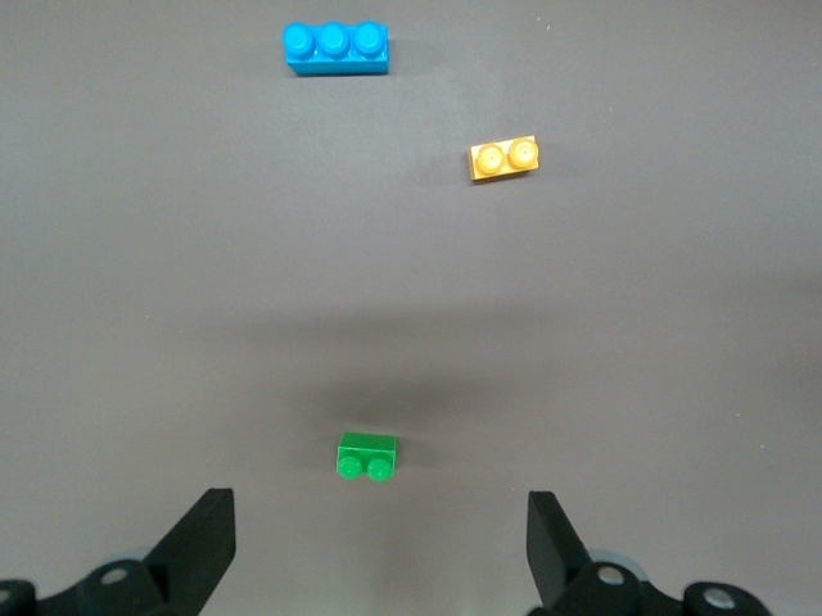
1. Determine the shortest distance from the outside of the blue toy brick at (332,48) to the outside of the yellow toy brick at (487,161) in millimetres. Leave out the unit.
107
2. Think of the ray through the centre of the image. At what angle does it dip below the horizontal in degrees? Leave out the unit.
78
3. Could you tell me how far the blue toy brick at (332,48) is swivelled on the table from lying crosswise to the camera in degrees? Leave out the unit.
1
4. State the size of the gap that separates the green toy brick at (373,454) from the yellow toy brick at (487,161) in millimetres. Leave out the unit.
295
